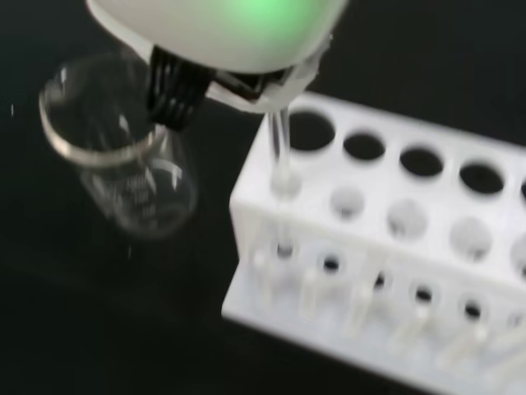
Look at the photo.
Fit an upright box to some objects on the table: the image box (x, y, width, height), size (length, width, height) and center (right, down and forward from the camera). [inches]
1. clear glass beaker: [39, 52, 158, 187]; [2.7, 2.3, 3.9]; [-3.1, -0.9, 11.8] in

